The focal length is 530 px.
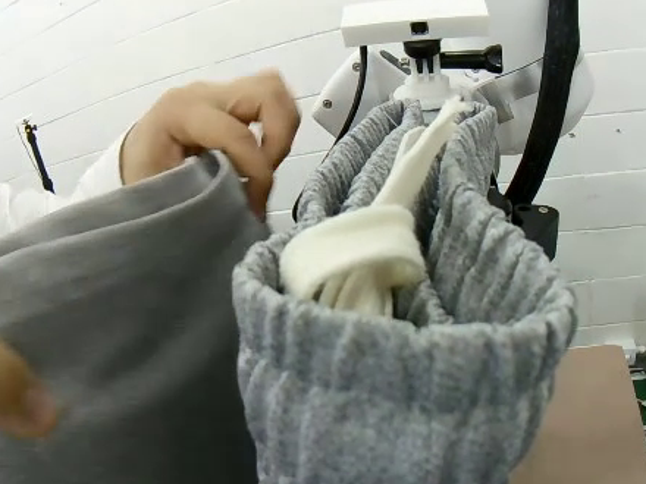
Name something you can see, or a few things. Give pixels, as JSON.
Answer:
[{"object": "bunched waistband", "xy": [407, 354]}]

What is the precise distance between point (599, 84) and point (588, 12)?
23.1 cm

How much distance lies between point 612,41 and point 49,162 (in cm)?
226.2

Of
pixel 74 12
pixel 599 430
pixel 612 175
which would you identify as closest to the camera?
pixel 599 430

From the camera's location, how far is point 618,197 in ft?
5.154

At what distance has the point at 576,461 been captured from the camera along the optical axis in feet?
1.903

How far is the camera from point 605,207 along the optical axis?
1.604 meters

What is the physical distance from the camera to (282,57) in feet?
5.666

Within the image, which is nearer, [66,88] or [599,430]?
[599,430]

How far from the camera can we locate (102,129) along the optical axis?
79.27 inches

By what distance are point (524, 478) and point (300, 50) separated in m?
1.499

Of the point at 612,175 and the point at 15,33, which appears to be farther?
the point at 15,33

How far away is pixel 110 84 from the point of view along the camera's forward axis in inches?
75.78

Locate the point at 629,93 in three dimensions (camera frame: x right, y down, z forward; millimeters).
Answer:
(957, -479, 1430)

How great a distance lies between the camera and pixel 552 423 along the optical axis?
25.64 inches

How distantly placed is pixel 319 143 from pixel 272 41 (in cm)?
38.7

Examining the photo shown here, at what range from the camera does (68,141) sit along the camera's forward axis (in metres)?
2.079

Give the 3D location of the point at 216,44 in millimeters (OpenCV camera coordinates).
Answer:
(-374, -701, 1767)
